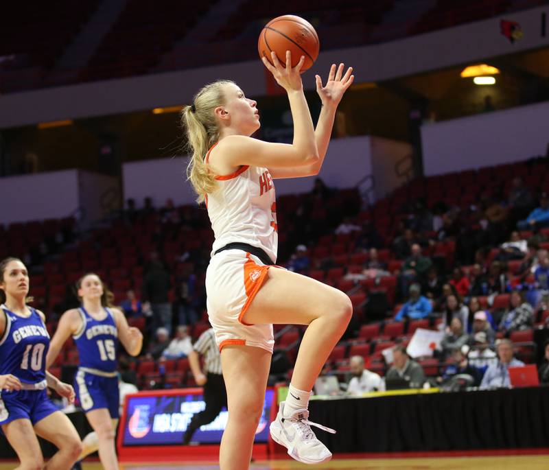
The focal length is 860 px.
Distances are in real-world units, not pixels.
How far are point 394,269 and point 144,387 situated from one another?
4693 millimetres

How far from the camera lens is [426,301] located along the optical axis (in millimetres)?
12570

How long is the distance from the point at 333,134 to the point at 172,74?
14.5 feet

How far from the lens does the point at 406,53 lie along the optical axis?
2014cm

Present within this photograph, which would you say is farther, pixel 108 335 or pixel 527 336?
pixel 527 336

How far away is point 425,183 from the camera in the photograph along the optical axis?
59.9 feet

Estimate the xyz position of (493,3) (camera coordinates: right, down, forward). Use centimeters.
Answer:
(492, -521, 1942)

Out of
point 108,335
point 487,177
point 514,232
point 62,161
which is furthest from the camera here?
point 62,161

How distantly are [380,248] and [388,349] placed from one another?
5.15 metres

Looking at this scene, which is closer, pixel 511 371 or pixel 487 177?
pixel 511 371

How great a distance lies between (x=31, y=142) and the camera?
84.1 feet

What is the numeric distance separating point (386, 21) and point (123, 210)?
815cm

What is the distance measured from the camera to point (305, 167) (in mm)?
3781

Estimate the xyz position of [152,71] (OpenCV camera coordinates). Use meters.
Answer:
(-3.20, -4.26, 22.56)

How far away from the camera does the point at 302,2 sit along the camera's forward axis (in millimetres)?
22906

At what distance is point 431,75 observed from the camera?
2131cm

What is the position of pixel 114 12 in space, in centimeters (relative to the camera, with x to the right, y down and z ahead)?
(-478, -665, 2578)

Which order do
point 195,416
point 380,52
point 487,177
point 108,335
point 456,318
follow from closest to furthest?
point 108,335 → point 195,416 → point 456,318 → point 487,177 → point 380,52

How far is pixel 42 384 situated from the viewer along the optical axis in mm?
5738

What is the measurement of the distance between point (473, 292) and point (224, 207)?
9.45m

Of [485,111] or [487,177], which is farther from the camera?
[485,111]

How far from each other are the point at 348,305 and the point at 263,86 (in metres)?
18.2

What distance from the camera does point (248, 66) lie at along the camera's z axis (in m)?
21.3
